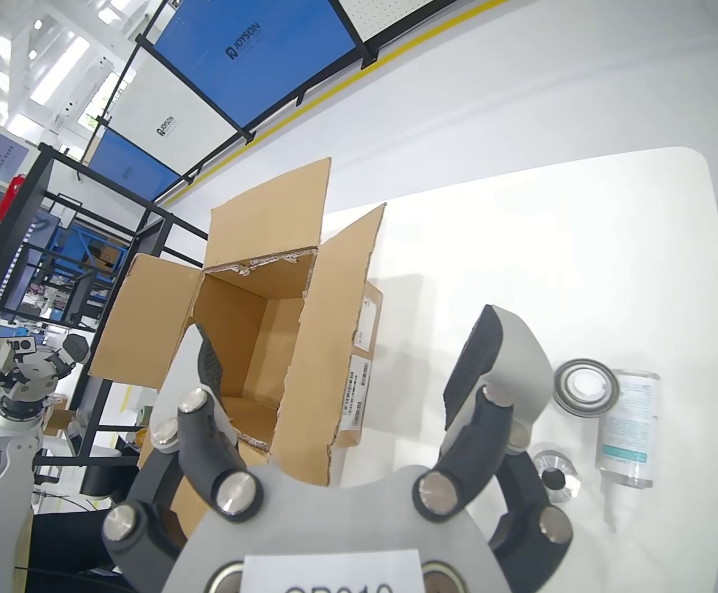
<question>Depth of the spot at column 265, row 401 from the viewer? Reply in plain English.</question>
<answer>Approximately 50.8 cm.</answer>
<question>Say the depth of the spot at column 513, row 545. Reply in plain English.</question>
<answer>Close to 6.1 cm.</answer>
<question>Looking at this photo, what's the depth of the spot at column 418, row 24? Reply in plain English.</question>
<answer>Roughly 169.4 cm from the viewpoint.</answer>
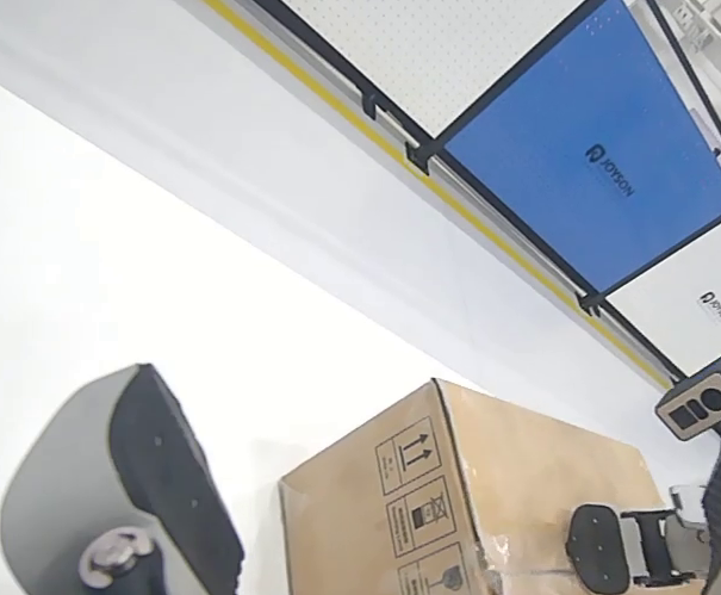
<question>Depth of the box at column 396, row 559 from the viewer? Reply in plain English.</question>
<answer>Approximately 30.9 cm.</answer>
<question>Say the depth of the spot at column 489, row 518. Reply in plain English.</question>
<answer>Close to 29.0 cm.</answer>
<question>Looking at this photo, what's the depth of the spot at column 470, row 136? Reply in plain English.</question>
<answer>Roughly 259.8 cm from the viewpoint.</answer>
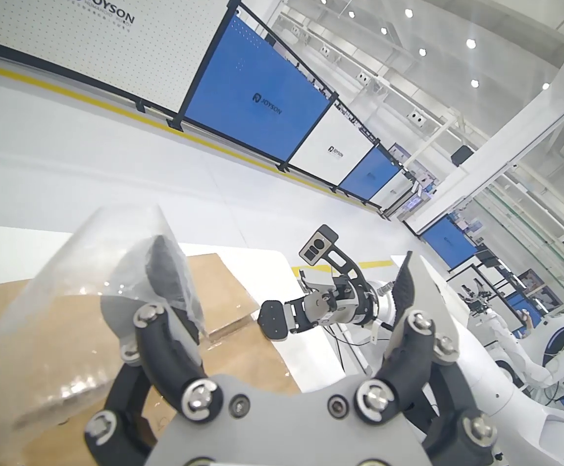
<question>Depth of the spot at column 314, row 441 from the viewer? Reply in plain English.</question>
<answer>Approximately 5.0 cm.</answer>
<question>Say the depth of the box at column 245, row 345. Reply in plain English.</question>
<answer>Close to 29.3 cm.</answer>
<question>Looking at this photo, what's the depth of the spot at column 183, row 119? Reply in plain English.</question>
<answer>Roughly 221.3 cm from the viewpoint.</answer>
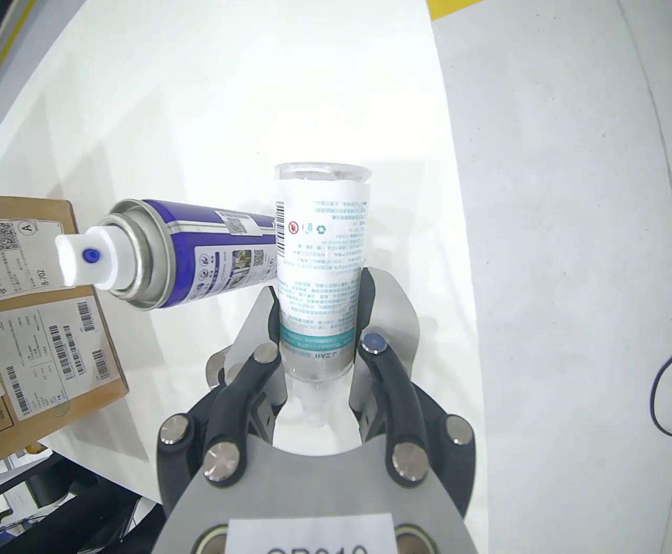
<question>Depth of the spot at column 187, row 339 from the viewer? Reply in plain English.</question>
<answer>Approximately 23.1 cm.</answer>
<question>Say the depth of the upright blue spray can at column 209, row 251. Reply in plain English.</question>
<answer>Close to 10.7 cm.</answer>
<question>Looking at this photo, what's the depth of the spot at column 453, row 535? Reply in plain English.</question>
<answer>Roughly 4.6 cm from the viewpoint.</answer>
